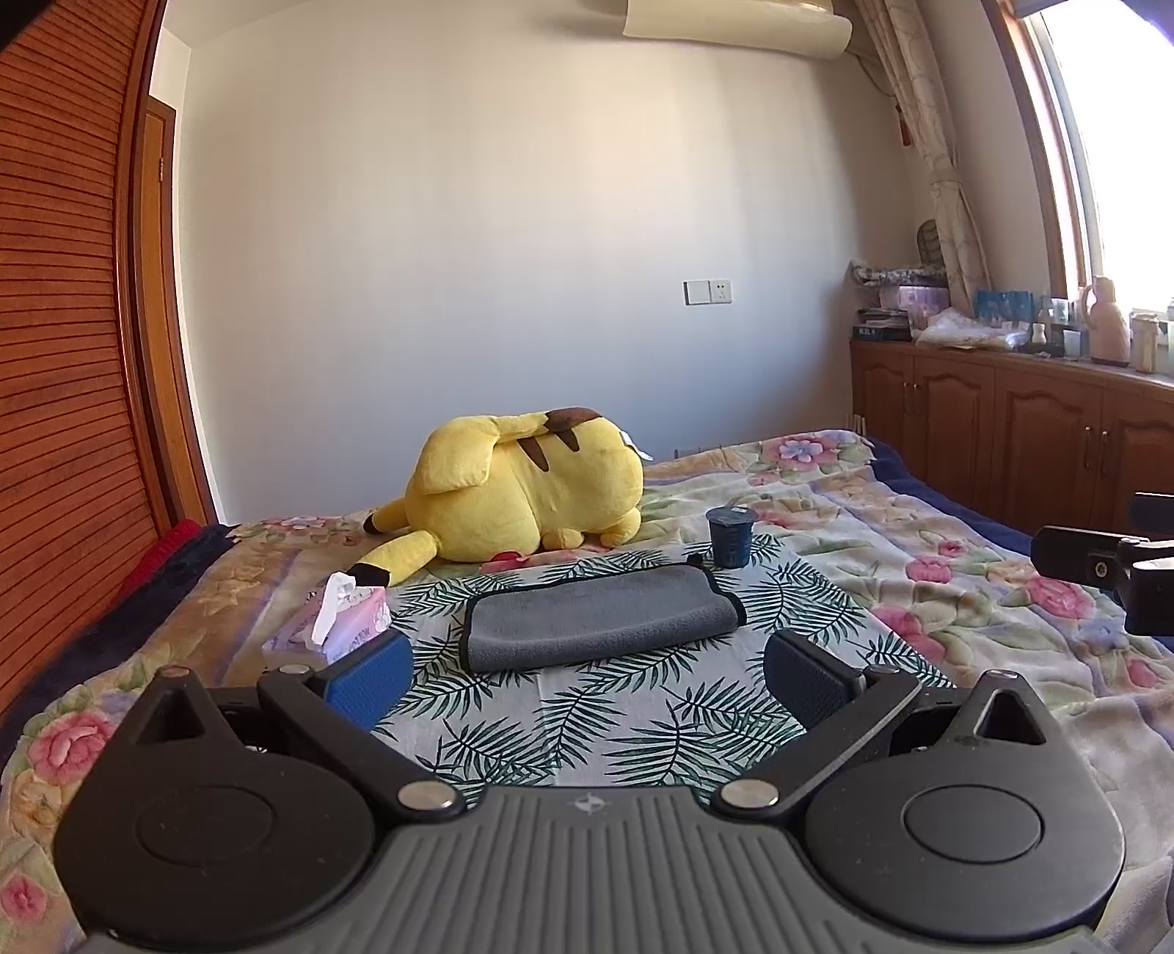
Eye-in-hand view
Operator: To reach the dark blue cup starting at the yellow plush toy, which would be the wrong way to move in the image, right or left?
Robot: Left.
Operator: Going straight to the yellow plush toy from the dark blue cup, does the wrist move toward the image's left or right side?
Robot: Left.
